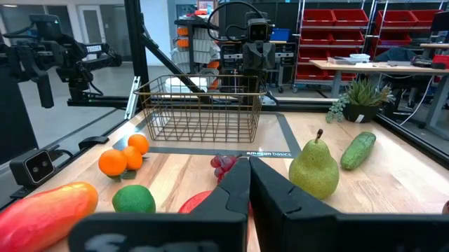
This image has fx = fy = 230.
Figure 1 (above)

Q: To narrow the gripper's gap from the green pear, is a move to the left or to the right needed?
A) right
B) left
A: A
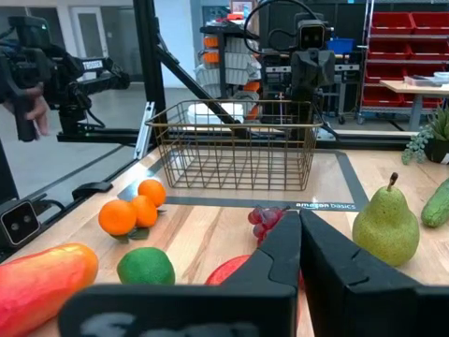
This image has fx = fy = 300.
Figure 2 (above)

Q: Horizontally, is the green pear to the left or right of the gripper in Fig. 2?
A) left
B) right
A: B
